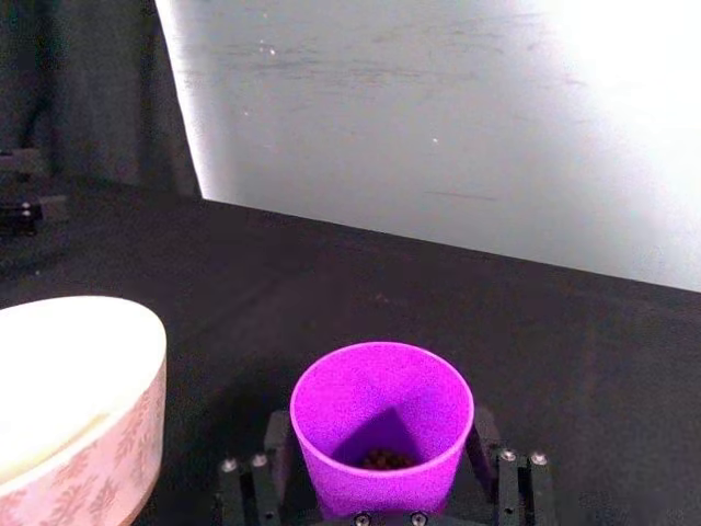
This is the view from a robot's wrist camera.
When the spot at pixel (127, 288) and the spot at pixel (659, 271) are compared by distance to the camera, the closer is the spot at pixel (127, 288).
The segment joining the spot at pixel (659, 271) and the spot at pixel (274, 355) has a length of 61.3 cm.
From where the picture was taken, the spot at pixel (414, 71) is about 68.2 cm away.
